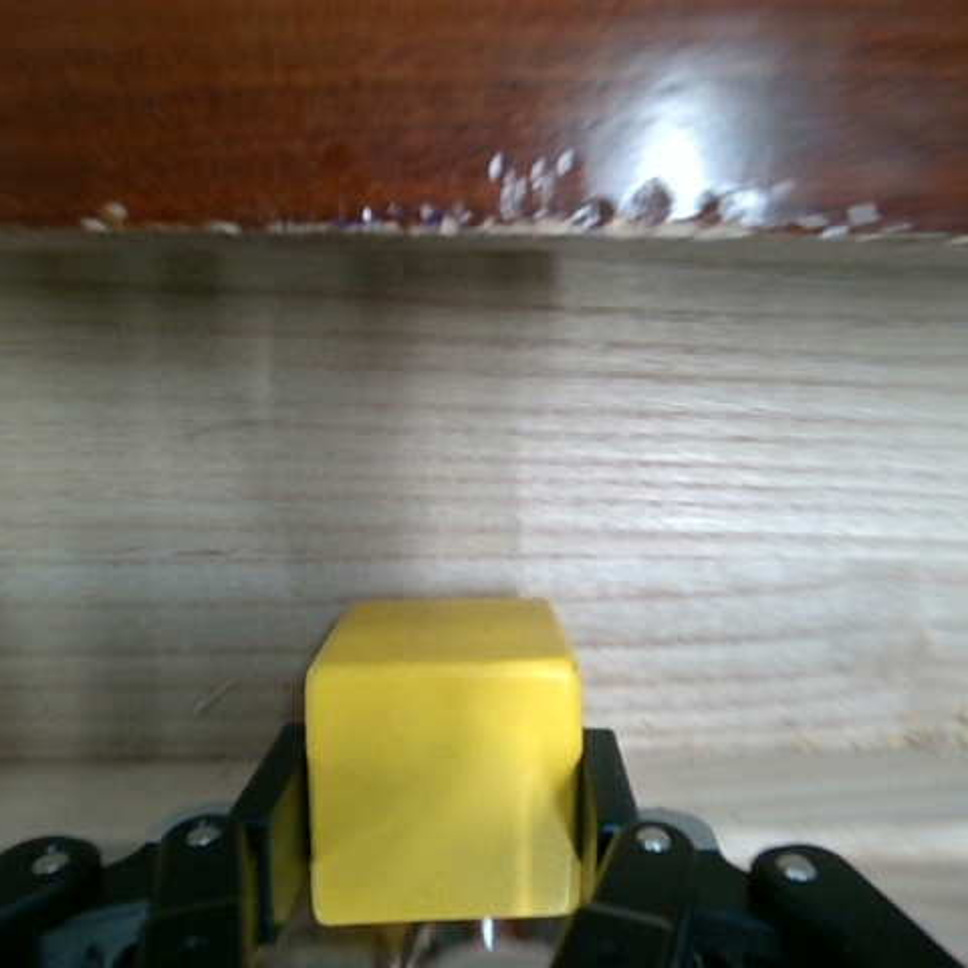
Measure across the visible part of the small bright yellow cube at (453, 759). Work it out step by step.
Actual span ≈ 4.9 cm
Edge pixels: (308, 765), (582, 754)
Span in the image = √((582 - 308)² + (765 - 754)²) = 274 px
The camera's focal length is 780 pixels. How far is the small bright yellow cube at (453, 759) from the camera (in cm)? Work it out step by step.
Distance = focal length × actual span / span in the image = 780 × 4.9 / 274 = 13.9 cm
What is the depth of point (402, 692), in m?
0.139
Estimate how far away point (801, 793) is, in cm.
20.7
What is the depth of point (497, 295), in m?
0.202
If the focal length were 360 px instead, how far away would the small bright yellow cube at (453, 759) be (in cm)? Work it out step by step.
Distance = focal length × actual span / span in the image = 360 × 4.9 / 274 = 6.4 cm
